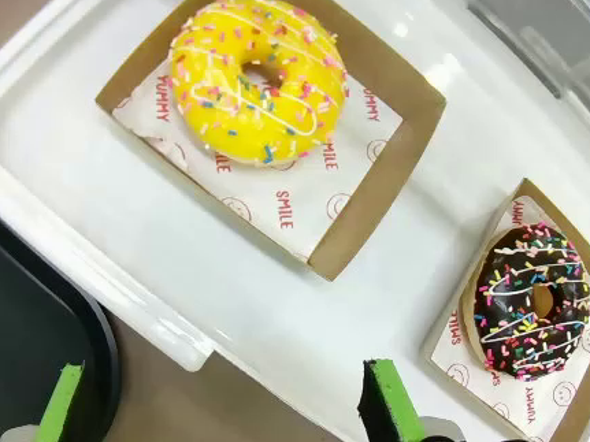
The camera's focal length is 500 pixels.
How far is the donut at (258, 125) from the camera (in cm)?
24.7
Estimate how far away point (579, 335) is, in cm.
24.9
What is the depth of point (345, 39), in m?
0.261
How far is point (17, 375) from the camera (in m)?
0.218
